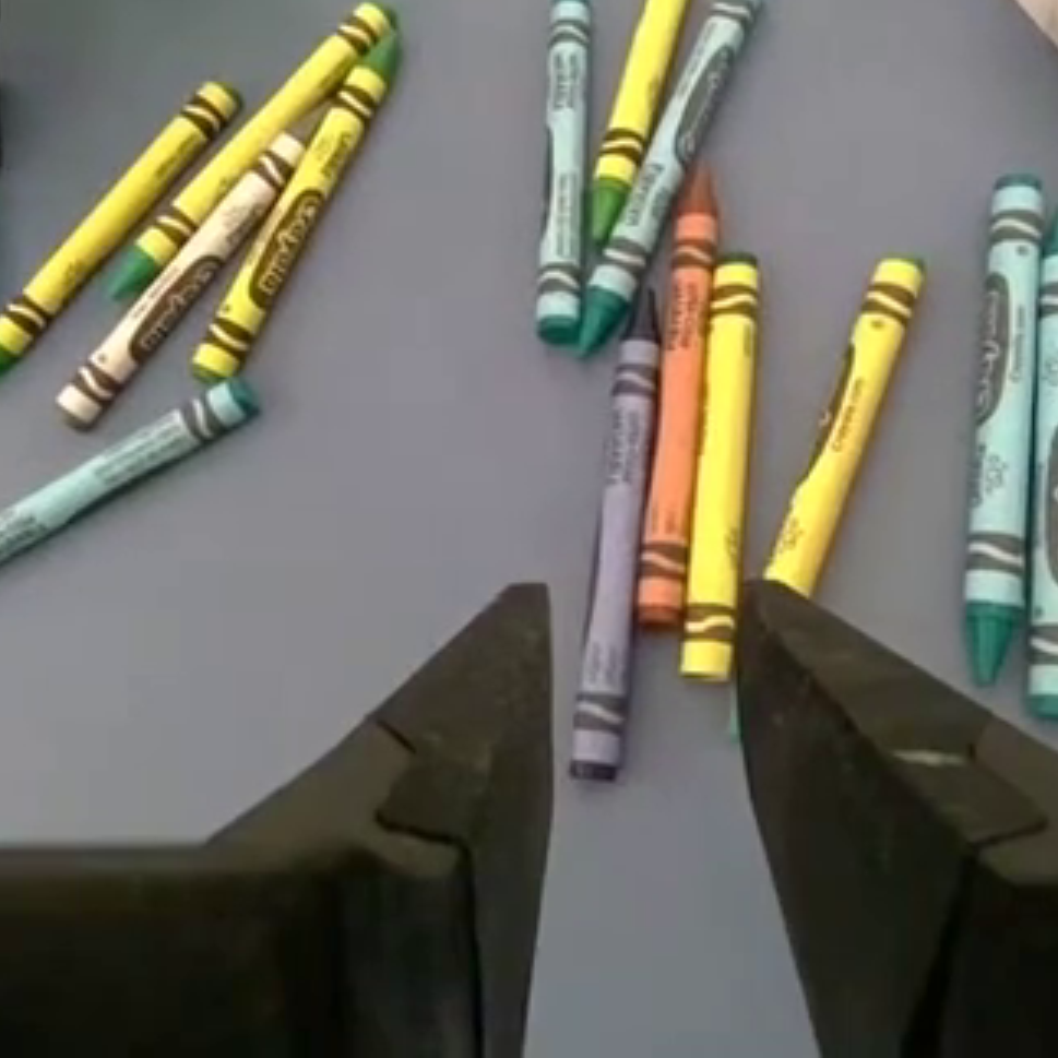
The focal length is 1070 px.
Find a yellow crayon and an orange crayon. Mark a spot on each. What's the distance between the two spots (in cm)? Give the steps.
Yellow crayon: at (732, 306), depth ≈ 19.8 cm
Orange crayon: at (666, 532), depth ≈ 18.6 cm
Difference across the image ≈ 4.3 cm
Depth difference = 19.8 − 18.6 = 1.2 cm
Distance = √(difference across the image² + depth difference²) = √(4.3² + 1.2²) = 4.5 cm
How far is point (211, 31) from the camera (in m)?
0.263
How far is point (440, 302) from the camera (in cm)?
22.0
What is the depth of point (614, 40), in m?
0.233
